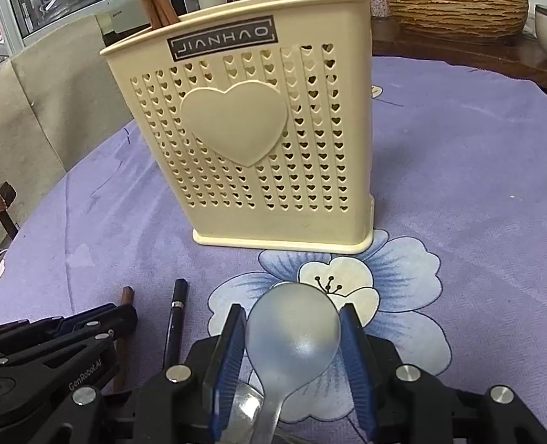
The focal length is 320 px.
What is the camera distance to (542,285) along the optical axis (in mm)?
146

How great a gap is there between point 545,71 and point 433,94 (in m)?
0.361

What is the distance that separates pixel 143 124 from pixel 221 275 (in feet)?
0.367

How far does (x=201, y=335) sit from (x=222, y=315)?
18 mm

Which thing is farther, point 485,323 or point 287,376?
point 485,323

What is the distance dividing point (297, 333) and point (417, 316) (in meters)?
0.082

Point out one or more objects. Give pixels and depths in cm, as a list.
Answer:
- round tabletop (527,216): 18.7 cm
- wooden counter (501,53): 49.4 cm
- translucent spoon (291,331): 12.3 cm
- metal spoon (241,420): 13.2 cm
- cream utensil holder (238,136): 16.4 cm

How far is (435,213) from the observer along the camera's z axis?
0.215 m

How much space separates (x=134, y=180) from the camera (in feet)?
1.107

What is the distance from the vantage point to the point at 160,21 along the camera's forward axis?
17.6cm

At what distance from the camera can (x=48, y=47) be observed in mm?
671

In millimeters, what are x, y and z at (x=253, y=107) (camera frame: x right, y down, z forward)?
(-10, -55, 149)

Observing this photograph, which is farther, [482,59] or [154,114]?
[482,59]

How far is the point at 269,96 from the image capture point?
142 millimetres

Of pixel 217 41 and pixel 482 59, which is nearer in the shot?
pixel 217 41

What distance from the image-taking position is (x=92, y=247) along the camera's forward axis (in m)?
0.270

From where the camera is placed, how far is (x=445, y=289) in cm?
17.0

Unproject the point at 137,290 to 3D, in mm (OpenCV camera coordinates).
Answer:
(-101, 50, 221)
